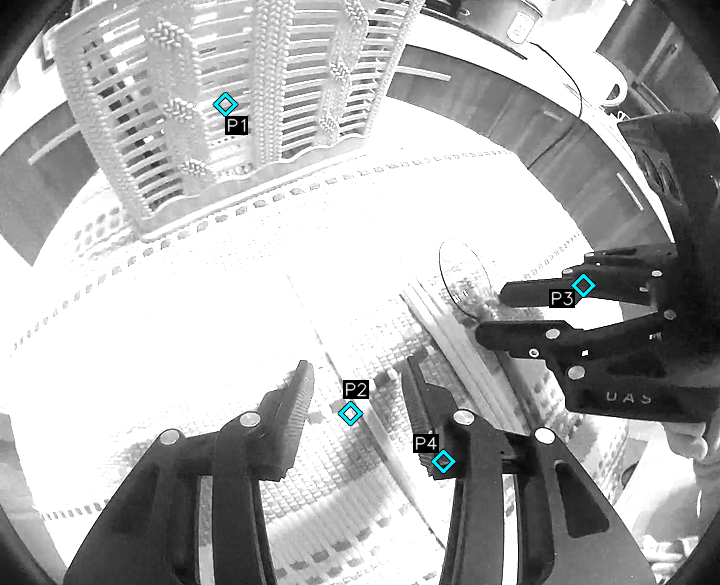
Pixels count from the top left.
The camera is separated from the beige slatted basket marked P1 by 9.1 centimeters.
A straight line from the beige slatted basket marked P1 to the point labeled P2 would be 15.7 centimeters long.
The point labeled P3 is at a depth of 12.3 centimeters.
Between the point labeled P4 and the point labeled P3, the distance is 13.4 centimeters.
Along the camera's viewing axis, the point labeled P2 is 12.4 centimeters out.
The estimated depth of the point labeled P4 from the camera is 6.3 centimeters.
